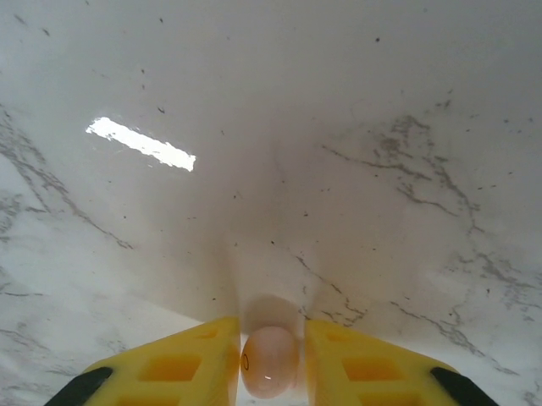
the salmon-pink earbud located at (269, 362) depth estimate	8.7 cm
measured depth of the surface at (518, 239)	7.1 cm
closest between the surface at (223, 345) and the surface at (109, 320)	the surface at (223, 345)
